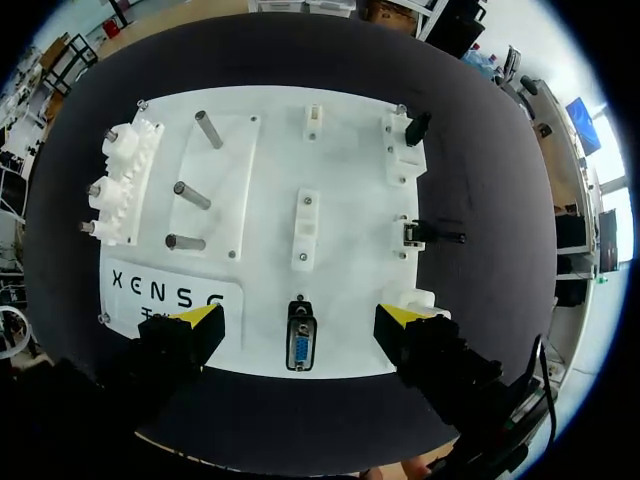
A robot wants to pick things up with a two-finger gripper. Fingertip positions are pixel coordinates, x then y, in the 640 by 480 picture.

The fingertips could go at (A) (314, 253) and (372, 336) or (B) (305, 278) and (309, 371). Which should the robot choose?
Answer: B

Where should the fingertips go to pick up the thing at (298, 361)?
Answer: [[270, 328], [325, 329]]

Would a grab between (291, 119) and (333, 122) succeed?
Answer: Yes

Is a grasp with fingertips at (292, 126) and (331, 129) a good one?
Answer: Yes

